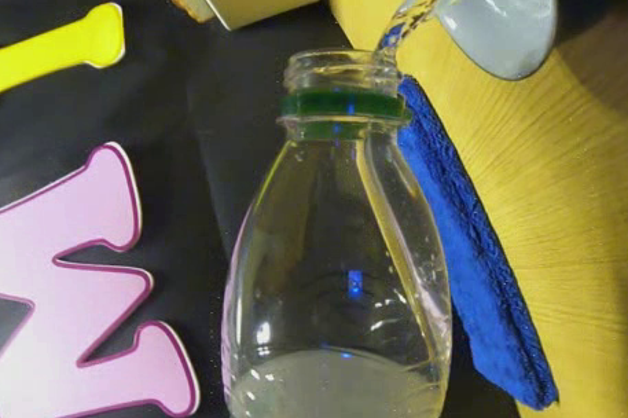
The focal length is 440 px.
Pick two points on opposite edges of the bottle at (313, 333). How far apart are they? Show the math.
Actual span: about 5.6 cm
Edges: (221, 333), (450, 333)
Apparent span = 450 - 221 = 229 px
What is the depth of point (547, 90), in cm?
18.0
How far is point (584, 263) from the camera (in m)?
0.223
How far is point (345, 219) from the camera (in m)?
0.093
